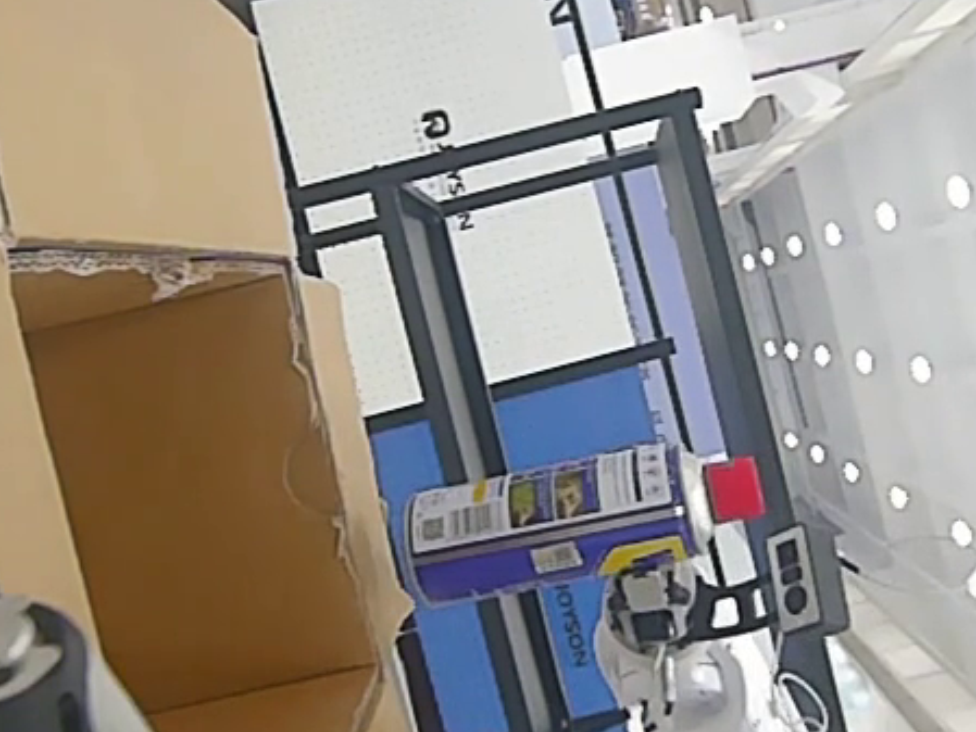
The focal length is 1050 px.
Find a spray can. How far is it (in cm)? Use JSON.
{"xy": [640, 502], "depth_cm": 56.0}
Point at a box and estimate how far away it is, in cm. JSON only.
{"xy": [118, 400], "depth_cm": 55.2}
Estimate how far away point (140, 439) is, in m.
0.56
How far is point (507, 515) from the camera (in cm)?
57.2
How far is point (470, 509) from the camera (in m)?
0.58
